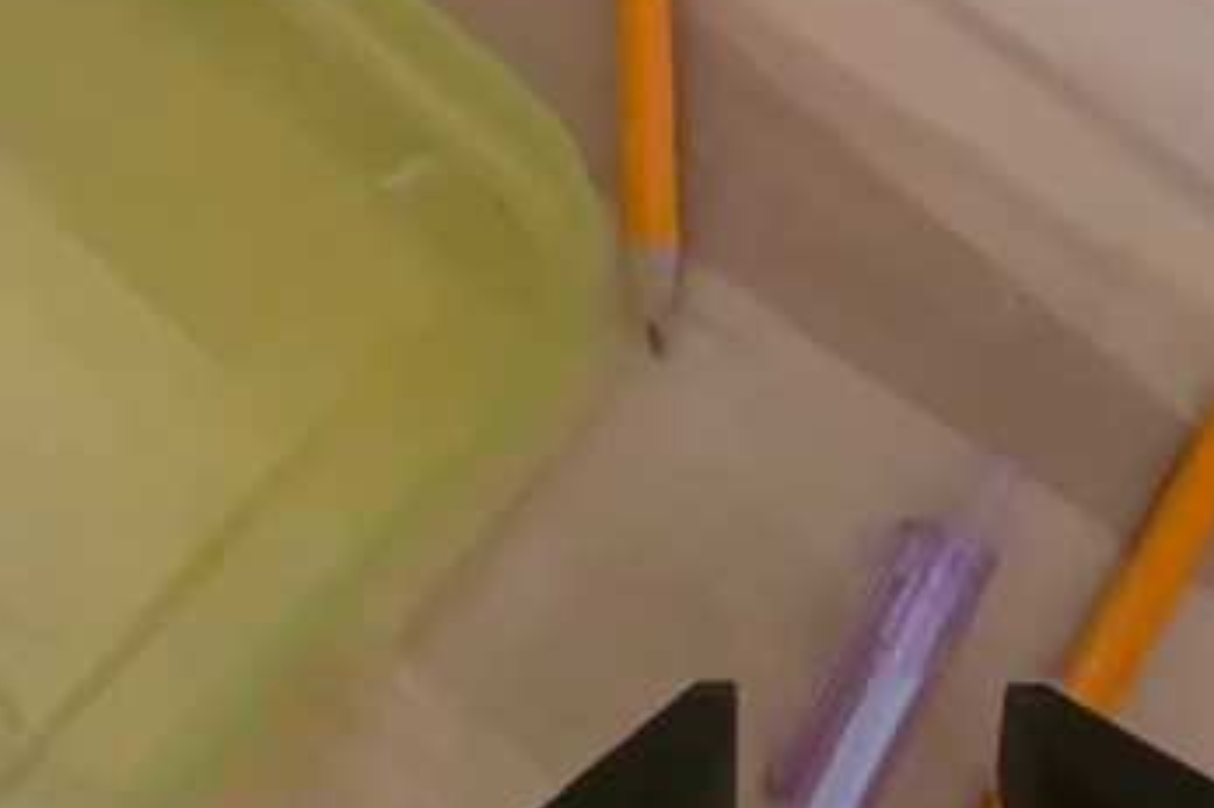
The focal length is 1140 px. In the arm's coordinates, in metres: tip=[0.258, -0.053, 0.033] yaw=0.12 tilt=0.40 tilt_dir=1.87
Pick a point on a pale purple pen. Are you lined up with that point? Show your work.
Pale purple pen: at (890, 662)
Going straight down, the gripper lands at: (874, 666)
Offset right in the picture ≈ 0.002 m
Offset up in the picture ≈ 0.001 m
Picture right, in the arm's axes = (cos(yaw), sin(yaw)) = (cos(0.12), sin(0.12)) = (0.993, 0.120)
Picture up, in the arm's axes = (-sin(yaw), cos(yaw)) = (-0.120, 0.993)
Move = offset right × picture right + offset up × picture up = 0.002 × (0.993, 0.120) + 0.001 × (-0.120, 0.993) = (0.002, 0.001) m
New position = tip + move = (0.258, -0.053) + (0.002, 0.001) = (0.260, -0.052) m
Distance to move = √(0.002² + 0.001²) = 0.002 m
Lined up (within 0.02 m)? 0.002 < 0.02, so yes
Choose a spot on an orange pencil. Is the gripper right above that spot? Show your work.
Orange pencil: at (1145, 592)
Going straight down, the gripper lands at: (874, 666)
Offset right in the picture ≈ 0.041 m
Offset up in the picture ≈ 0.011 m
Picture right, in the arm's axes = (cos(yaw), sin(yaw)) = (cos(0.12), sin(0.12)) = (0.993, 0.120)
Picture up, in the arm's axes = (-sin(yaw), cos(yaw)) = (-0.120, 0.993)
Move = offset right × picture right + offset up × picture up = 0.041 × (0.993, 0.120) + 0.011 × (-0.120, 0.993) = (0.039, 0.016) m
New position = tip + move = (0.258, -0.053) + (0.039, 0.016) = (0.297, -0.037) m
Distance to move = √(0.039² + 0.016²) = 0.042 m
Lined up (within 0.02 m)? 0.042 ≥ 0.02, so no
